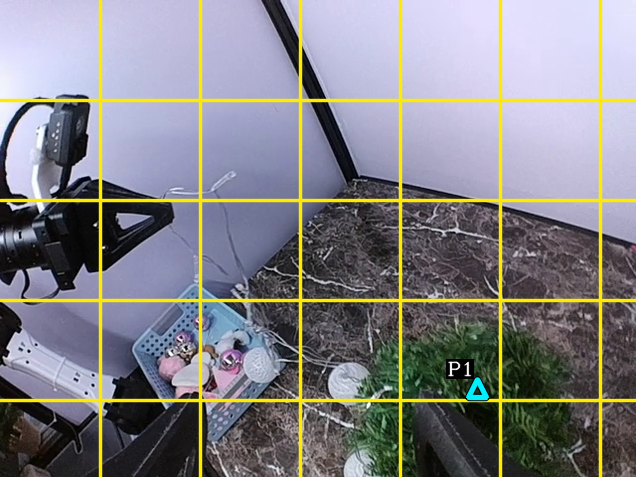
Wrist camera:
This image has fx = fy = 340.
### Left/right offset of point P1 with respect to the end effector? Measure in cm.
9.5 cm right

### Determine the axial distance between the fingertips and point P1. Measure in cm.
About 5.1 cm

